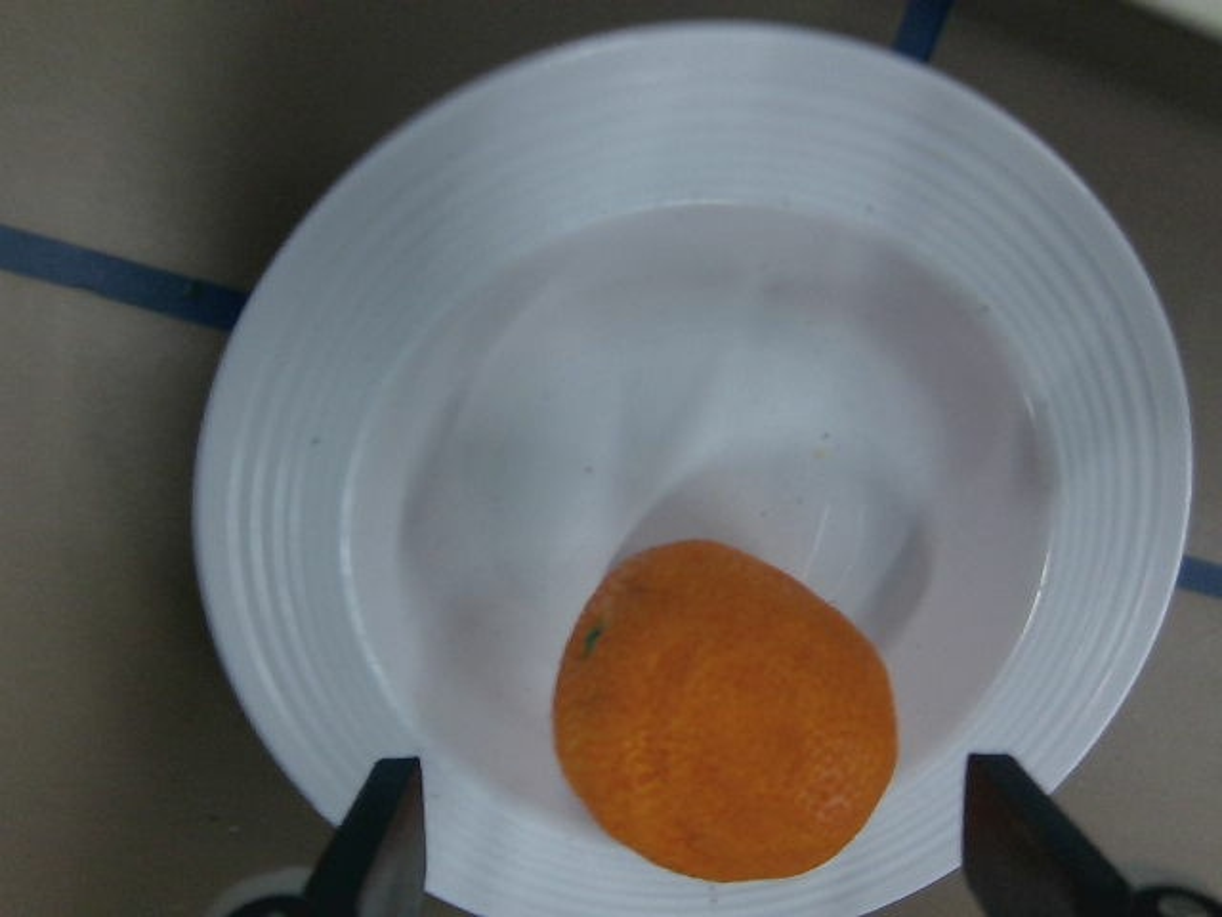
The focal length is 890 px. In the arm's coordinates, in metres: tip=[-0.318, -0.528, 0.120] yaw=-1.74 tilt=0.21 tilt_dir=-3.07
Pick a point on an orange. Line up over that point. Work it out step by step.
Orange: at (722, 707)
Where the gripper would land: (656, 629)
Gap right in the image ≈ 0.014 m
Gap up in the image ≈ -0.015 m
Image right, in the arm's axes = (cos(yaw), sin(yaw)) = (cos(-1.74), sin(-1.74)) = (-0.168, -0.986)
Image up, in the arm's axes = (-sin(yaw), cos(yaw)) = (0.986, -0.168)
Move = gap right × image right + gap up × image up = 0.014 × (-0.168, -0.986) + (-0.015) × (0.986, -0.168) = (-0.017, -0.011) m
New position = tip + move = (-0.318, -0.528) + (-0.017, -0.011) = (-0.335, -0.539) m
Distance to move = √((-0.017)² + (-0.011)²) = 0.02025 m
Lined up already (within 0.02 m)? 0.02025 ≥ 0.02, so no
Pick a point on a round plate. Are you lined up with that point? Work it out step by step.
Round plate: at (739, 285)
Where the gripper would land: (656, 629)
Gap right in the image ≈ 0.026 m
Gap up in the image ≈ 0.076 m
Image right, in the arm's axes = (cos(yaw), sin(yaw)) = (cos(-1.74), sin(-1.74)) = (-0.168, -0.986)
Image up, in the arm's axes = (-sin(yaw), cos(yaw)) = (0.986, -0.168)
Move = gap right × image right + gap up × image up = 0.026 × (-0.168, -0.986) + 0.076 × (0.986, -0.168) = (0.071, -0.038) m
New position = tip + move = (-0.318, -0.528) + (0.071, -0.038) = (-0.247, -0.566) m
Distance to move = √(0.071² + (-0.038)²) = 0.081 m
Lined up (within 0.02 m)? 0.081 ≥ 0.02, so no
